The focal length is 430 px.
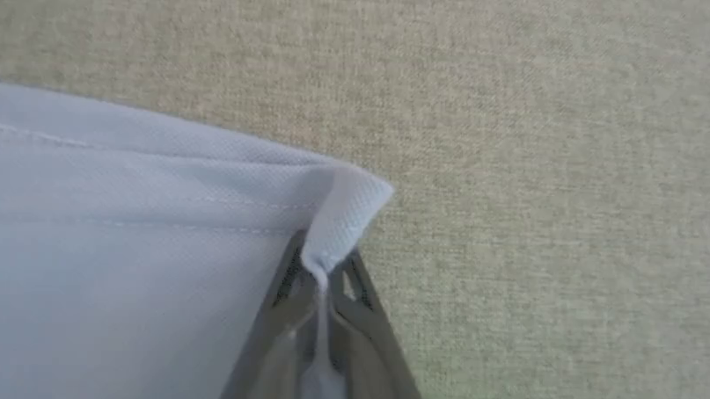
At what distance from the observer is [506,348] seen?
123 millimetres

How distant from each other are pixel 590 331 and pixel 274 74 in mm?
117

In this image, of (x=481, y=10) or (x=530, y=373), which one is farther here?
(x=481, y=10)

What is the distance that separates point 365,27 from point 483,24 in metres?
0.039

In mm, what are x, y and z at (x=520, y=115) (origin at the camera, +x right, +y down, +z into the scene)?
(51, -26, 140)

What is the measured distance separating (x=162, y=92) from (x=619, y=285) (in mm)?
143

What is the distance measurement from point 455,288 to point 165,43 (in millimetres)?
107

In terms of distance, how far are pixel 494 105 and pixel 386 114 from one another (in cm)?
3.5

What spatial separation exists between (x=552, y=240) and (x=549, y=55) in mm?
61

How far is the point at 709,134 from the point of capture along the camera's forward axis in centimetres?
15.2

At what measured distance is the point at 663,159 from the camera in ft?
0.481

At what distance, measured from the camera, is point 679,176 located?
0.146 metres

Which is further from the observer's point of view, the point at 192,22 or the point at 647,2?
the point at 647,2

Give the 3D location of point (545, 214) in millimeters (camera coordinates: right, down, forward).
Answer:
(56, 4, 134)

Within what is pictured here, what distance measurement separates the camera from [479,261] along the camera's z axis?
0.126 metres

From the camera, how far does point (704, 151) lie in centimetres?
15.0

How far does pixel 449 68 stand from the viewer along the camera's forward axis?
0.455 feet

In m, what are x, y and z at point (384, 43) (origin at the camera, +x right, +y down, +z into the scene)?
(0.009, -0.048, 0.136)

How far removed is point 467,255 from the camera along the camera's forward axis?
0.125m

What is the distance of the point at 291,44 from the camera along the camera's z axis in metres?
0.129
